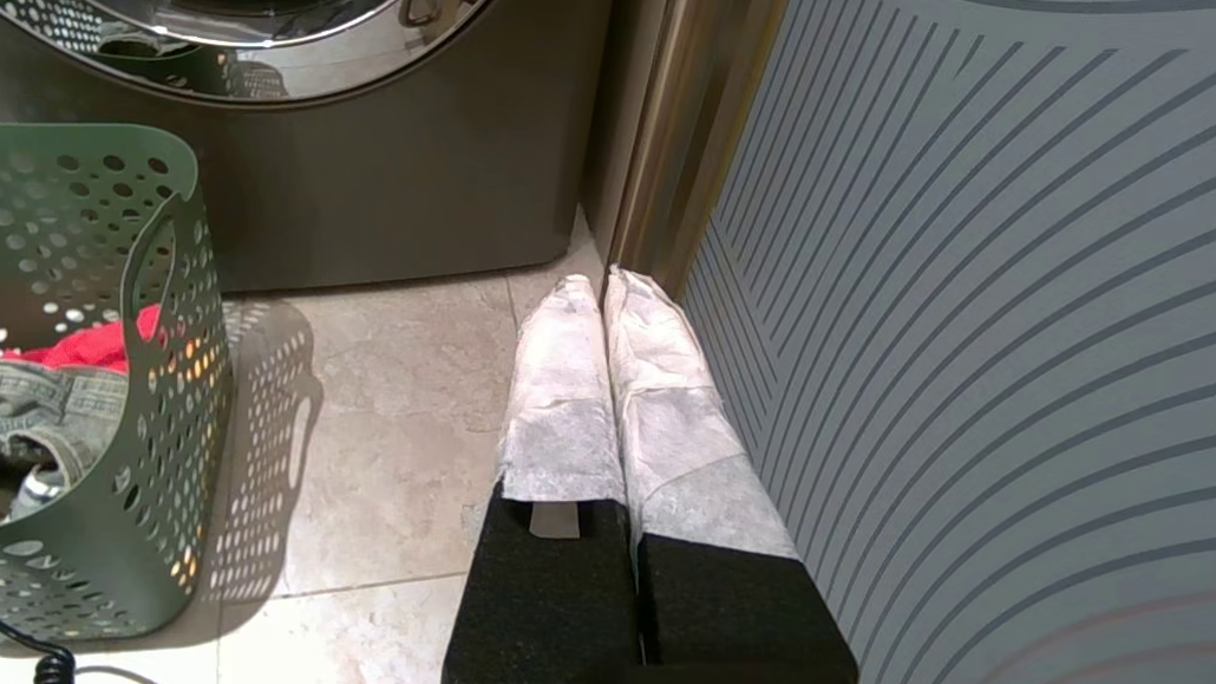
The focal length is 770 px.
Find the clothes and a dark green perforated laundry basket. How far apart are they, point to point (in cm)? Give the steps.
Clothes: pixel (40, 397), depth ≈ 63.5 cm
Dark green perforated laundry basket: pixel (17, 209), depth ≈ 71.4 cm
Gap across the image ≈ 18.3 cm
Depth gap = 71.4 - 63.5 = 7.9 cm
Total distance = √(gap across the image² + depth gap²) = √(18.3² + 7.9²) = 19.9 cm
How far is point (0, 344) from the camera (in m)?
0.768
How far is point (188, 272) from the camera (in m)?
0.630
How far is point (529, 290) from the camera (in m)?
0.988
